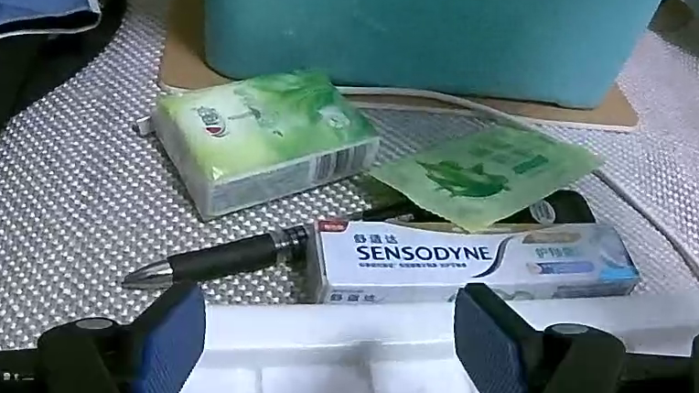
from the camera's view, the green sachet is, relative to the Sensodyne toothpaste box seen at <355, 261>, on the right.
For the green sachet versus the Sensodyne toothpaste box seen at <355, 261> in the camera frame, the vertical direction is up.
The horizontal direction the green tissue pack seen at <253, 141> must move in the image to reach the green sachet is right.
